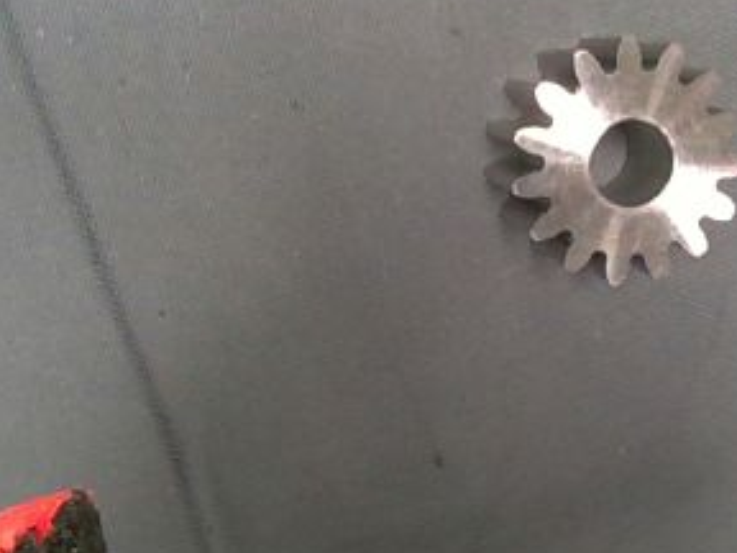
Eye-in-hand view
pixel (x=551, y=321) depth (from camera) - 0.187 metres.
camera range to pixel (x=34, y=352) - 0.180 metres.
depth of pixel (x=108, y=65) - 0.172 metres.
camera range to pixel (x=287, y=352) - 0.184 metres.
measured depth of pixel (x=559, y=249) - 0.184 metres.
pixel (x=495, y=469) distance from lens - 0.192 metres.
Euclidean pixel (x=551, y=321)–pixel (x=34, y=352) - 0.092 metres.
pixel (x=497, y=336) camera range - 0.187 metres.
